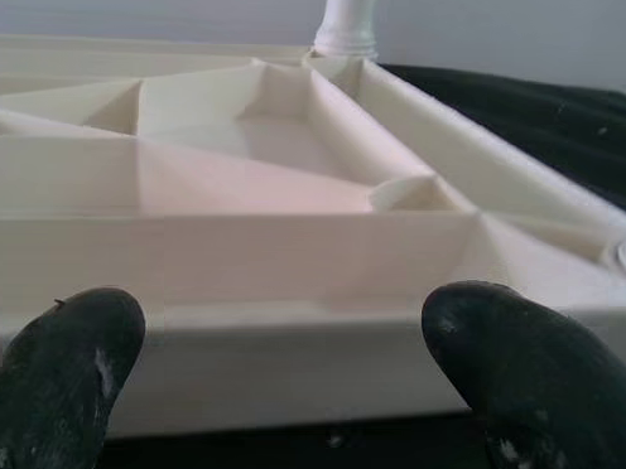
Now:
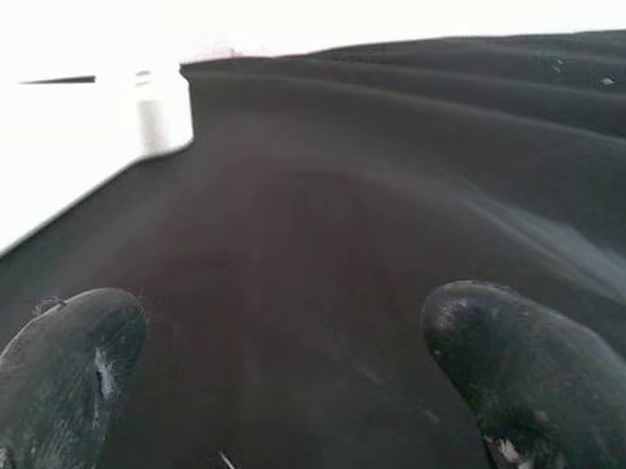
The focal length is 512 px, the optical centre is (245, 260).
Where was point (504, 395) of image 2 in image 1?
on the gripper
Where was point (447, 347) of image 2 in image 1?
on the gripper
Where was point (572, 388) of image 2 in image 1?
on the gripper
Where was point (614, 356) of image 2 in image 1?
on the gripper
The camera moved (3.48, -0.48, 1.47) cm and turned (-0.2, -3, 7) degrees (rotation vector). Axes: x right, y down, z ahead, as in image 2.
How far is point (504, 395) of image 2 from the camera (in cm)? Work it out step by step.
In image 1: it moves with the camera, so can't triangulate
Depth: about 7.5 cm
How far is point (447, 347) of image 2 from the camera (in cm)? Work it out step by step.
In image 1: it moves with the camera, so can't triangulate
Depth: about 9.1 cm
